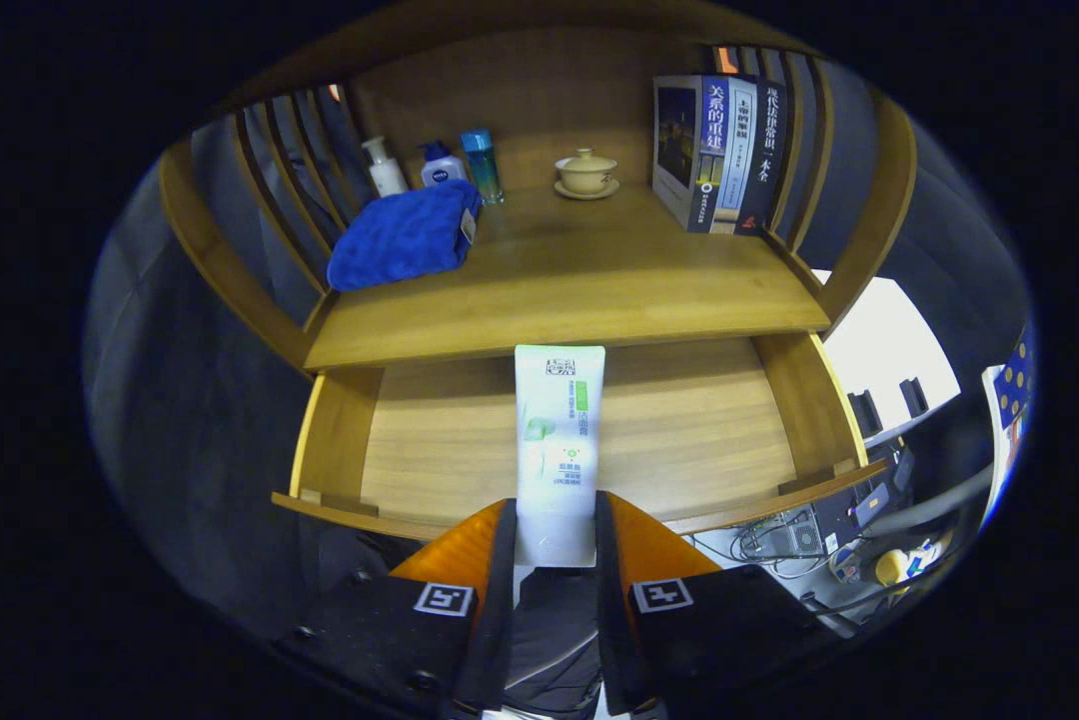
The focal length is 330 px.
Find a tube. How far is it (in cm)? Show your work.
Pixel: (559, 441)
Opposite edges: (518, 455), (597, 455)
Span in pixels = 597 - 518 = 79 px
Real span: about 3.4 cm
Depth = focal length * real span / span in pixels = 330 * 3.4 / 79 = 14.2 cm
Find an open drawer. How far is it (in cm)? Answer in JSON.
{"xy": [707, 429], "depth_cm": 34.3}
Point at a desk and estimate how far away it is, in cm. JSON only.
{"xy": [607, 290], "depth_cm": 29.9}
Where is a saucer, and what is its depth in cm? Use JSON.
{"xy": [587, 194], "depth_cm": 39.6}
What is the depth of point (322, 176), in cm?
25.1
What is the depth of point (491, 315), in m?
0.295
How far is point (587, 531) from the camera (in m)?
0.123
